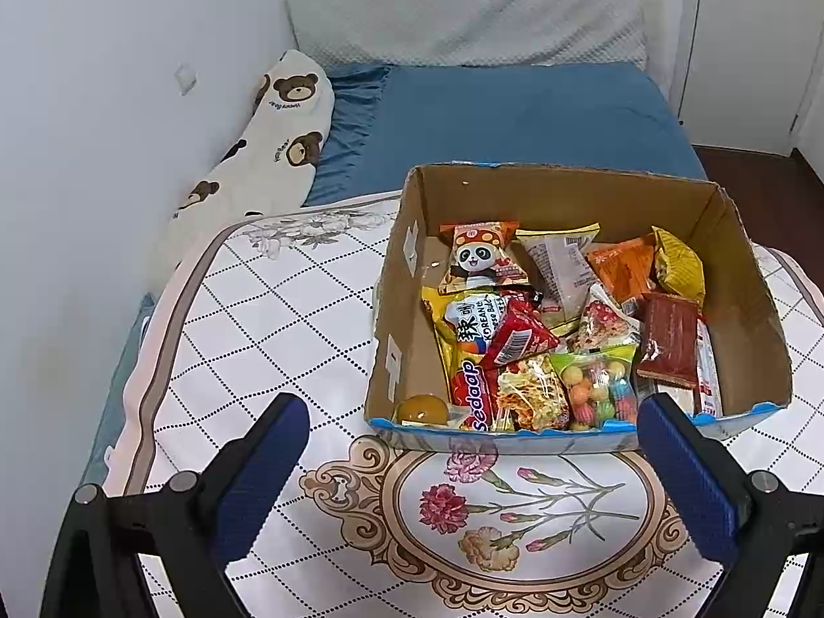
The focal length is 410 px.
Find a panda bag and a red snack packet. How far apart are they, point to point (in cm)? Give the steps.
Panda bag: at (481, 263), depth ≈ 38.6 cm
Red snack packet: at (671, 323), depth ≈ 33.6 cm
Gap across the image ≈ 18.2 cm
Depth gap = 38.6 − 33.6 = 5.0 cm
Total distance = √(gap across the image² + depth gap²) = √(18.2² + 5.0²) = 18.9 cm
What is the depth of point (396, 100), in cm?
132.7
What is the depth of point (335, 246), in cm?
44.5
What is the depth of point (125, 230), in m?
0.732
